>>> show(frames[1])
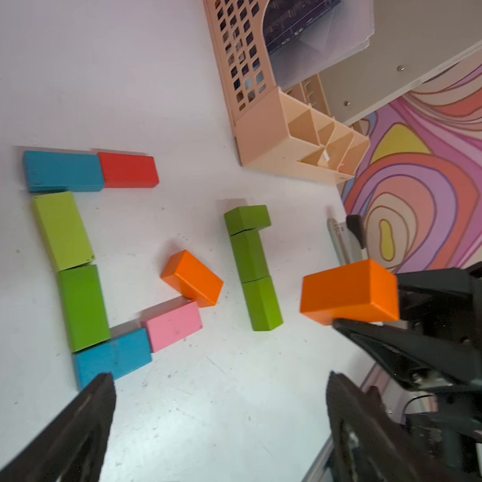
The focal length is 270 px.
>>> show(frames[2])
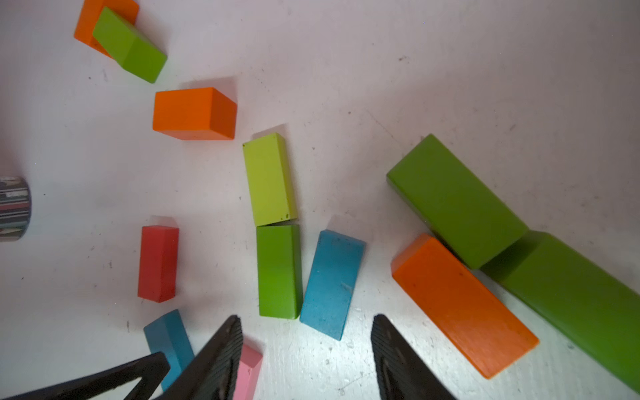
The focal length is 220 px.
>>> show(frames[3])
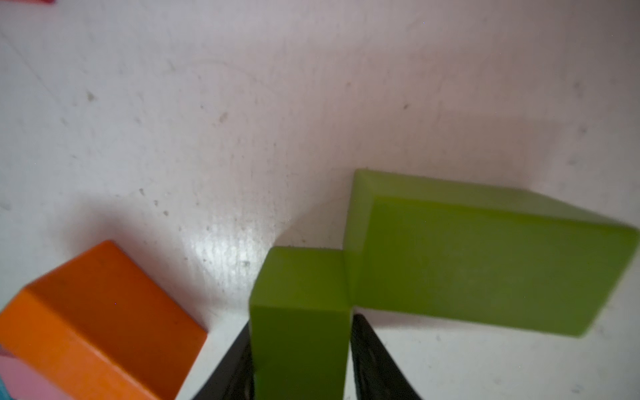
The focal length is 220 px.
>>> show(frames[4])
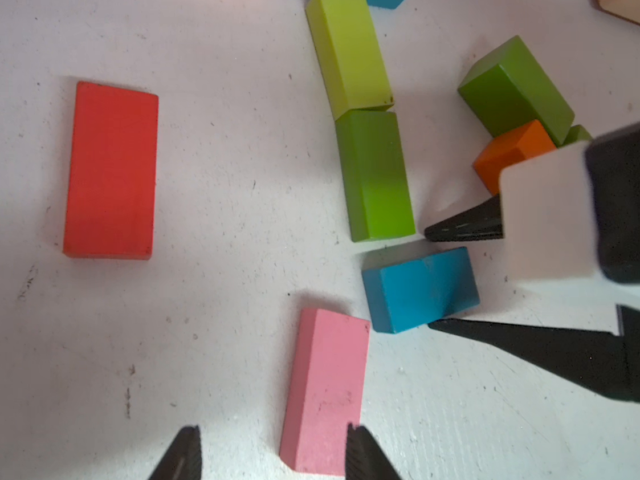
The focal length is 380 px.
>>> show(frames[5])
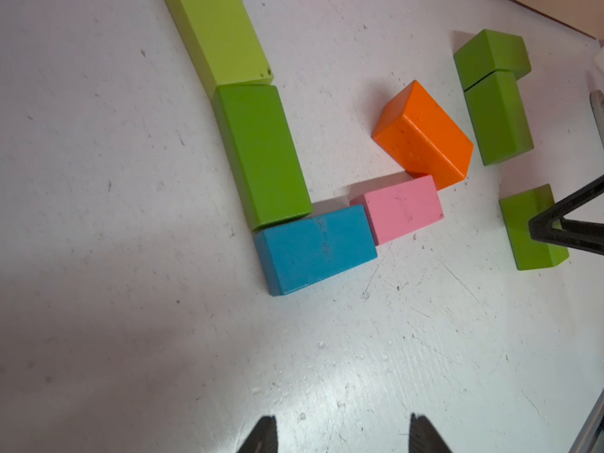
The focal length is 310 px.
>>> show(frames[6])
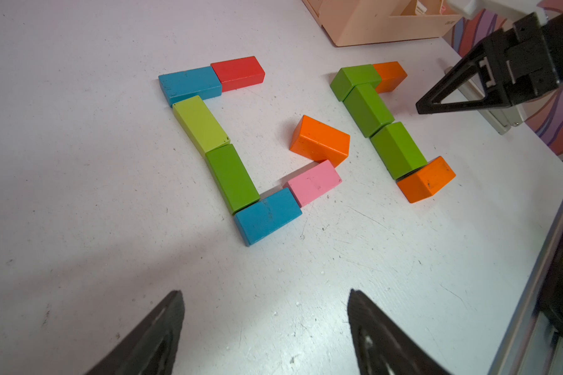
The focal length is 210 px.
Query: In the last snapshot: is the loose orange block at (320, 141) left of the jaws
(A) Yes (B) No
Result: (B)
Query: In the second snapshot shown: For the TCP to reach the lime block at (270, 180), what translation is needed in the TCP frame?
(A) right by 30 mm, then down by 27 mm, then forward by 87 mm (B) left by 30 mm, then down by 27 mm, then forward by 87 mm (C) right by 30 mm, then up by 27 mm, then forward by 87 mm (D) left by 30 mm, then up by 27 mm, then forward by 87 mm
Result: (D)
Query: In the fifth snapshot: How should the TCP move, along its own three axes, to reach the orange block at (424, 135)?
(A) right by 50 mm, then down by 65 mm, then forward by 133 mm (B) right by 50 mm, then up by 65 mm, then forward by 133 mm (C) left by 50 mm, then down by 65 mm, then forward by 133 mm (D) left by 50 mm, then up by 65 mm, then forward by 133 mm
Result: (B)
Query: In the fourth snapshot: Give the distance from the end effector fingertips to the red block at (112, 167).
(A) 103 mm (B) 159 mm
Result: (A)
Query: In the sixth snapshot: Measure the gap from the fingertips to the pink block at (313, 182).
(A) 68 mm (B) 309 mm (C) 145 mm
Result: (C)
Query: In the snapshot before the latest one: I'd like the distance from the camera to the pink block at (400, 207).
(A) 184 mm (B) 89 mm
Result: (A)
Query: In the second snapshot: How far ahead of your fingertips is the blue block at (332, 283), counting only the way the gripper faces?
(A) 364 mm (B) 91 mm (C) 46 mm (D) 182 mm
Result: (C)
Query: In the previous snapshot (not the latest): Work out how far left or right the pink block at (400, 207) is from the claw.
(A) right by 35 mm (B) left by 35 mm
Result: (A)
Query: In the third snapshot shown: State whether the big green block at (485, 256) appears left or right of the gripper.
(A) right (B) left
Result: (A)
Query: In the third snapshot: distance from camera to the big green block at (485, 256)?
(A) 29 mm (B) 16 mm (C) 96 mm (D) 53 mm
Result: (D)
